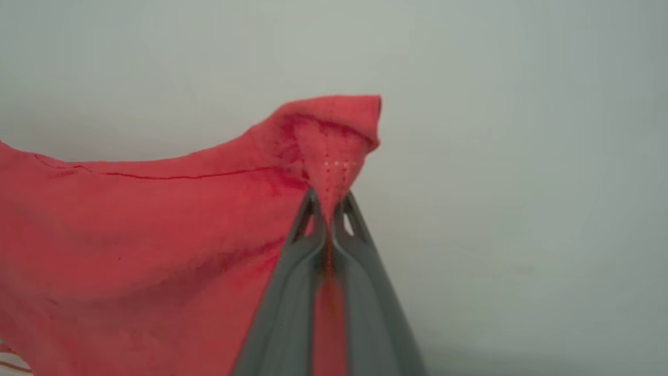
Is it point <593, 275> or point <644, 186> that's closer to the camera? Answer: point <644, 186>
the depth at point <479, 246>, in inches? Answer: 12.2 inches
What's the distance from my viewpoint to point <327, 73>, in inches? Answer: 9.2 inches
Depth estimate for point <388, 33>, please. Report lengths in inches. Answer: 8.5 inches
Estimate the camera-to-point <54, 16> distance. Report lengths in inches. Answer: 8.9 inches
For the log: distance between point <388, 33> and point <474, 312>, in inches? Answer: 12.3 inches
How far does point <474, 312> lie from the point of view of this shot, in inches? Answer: 14.3 inches
